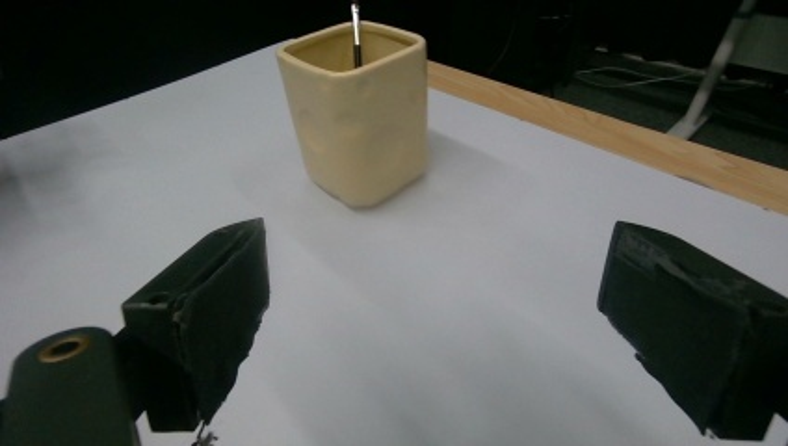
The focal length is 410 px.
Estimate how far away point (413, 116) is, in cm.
28.7
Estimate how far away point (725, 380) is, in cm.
6.2
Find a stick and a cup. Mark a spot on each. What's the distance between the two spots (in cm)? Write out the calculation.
Stick: pixel (355, 32), depth ≈ 30.0 cm
Cup: pixel (359, 112), depth ≈ 25.4 cm
Offset in the image plane ≈ 7.3 cm
Depth offset = 30.0 − 25.4 = 4.6 cm
Total distance = √(offset in the image plane² + depth offset²) = √(7.3² + 4.6²) = 8.6 cm
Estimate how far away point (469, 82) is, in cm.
51.4
